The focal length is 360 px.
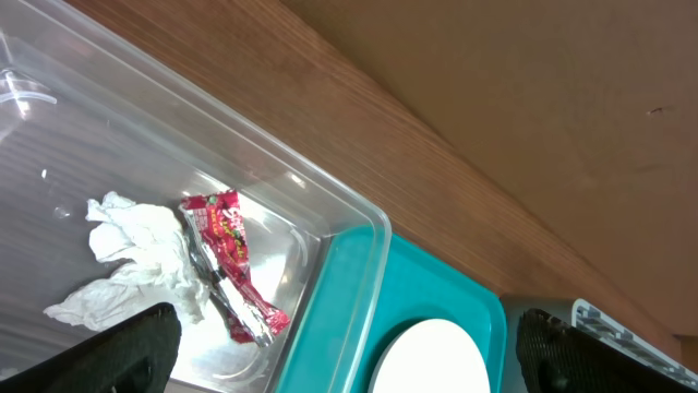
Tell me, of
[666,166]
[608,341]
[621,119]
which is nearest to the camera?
[621,119]

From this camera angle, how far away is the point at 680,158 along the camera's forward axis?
0.41 m

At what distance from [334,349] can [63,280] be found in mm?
203

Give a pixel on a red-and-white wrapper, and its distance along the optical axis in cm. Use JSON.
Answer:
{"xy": [229, 262], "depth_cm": 28.3}

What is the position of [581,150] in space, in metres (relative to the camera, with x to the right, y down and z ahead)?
(0.301, -0.061, 0.456)

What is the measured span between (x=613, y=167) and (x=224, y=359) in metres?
0.51

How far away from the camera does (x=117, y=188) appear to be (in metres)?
0.28

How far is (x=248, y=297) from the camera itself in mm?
283

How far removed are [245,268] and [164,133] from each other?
13.4cm

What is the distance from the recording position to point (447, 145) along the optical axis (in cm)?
53.2

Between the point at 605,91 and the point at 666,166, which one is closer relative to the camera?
the point at 605,91

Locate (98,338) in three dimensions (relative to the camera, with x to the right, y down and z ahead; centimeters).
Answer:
(-5.0, 2.8, 7.0)

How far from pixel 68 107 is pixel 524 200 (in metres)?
0.61

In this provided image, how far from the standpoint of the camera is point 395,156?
46.8 centimetres

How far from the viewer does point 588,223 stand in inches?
22.94

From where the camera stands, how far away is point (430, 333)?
0.42m

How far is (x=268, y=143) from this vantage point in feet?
0.86

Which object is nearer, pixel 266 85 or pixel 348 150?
pixel 266 85

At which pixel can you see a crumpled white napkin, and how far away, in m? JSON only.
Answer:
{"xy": [136, 257], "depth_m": 0.267}
